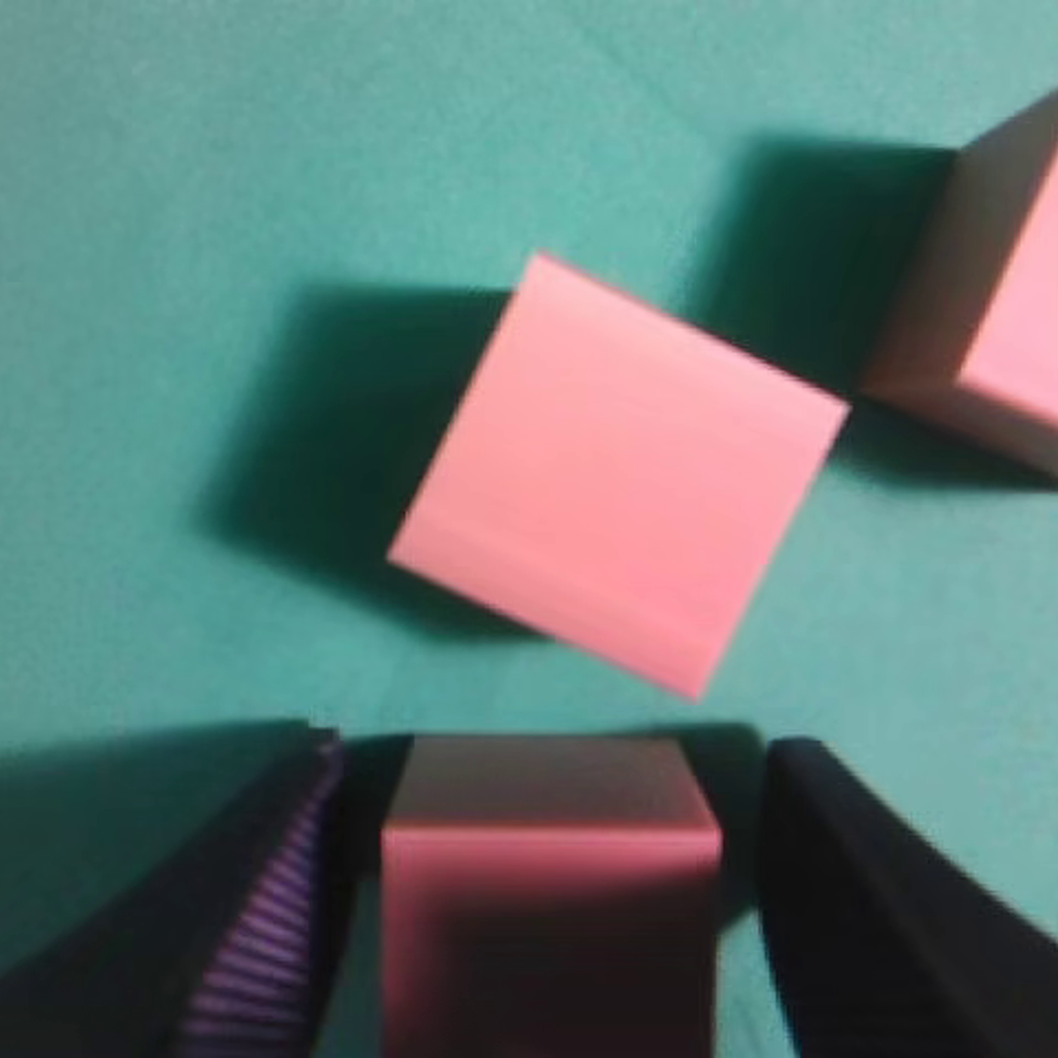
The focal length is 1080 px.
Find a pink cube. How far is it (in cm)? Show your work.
Pixel: (627, 463)
Opposite edges: (462, 405), (771, 555)
Apparent size = sqrt((771 - 462)^2 + (555 - 405)^2) = 343 px
True size: about 3.0 cm
Depth = focal length * true size / apparent size = 1080 * 3.0 / 343 = 9.4 cm
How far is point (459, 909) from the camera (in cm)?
9.6
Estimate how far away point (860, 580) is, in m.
0.125
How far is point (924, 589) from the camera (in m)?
0.126
